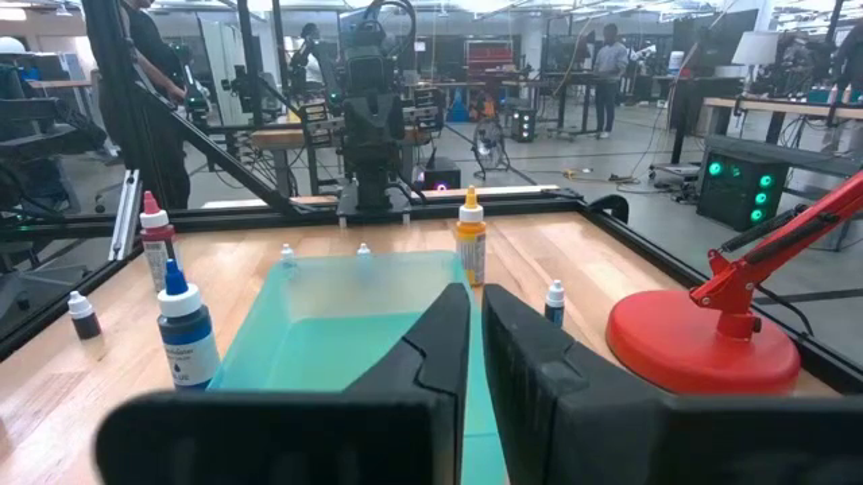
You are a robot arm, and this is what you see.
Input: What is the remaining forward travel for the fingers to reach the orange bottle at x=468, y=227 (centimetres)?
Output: About 38.0 centimetres
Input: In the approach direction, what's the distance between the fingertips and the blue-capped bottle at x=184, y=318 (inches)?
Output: About 5.8 inches
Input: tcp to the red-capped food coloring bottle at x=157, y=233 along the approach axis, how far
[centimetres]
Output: About 25.3 centimetres
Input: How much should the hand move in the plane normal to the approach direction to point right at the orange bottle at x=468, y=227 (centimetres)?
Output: 3.1 centimetres to the right, then 10.2 centimetres down
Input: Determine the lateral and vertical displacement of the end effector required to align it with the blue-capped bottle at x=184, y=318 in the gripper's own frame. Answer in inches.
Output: 6.7 inches to the left, then 3.4 inches down
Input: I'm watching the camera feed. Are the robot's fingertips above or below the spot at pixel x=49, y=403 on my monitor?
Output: Above
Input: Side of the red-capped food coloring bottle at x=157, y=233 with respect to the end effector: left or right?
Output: Left
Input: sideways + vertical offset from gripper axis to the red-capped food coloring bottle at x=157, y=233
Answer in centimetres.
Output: 24.6 centimetres to the left, then 6.6 centimetres down
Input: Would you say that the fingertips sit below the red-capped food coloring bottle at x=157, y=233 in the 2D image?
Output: Yes
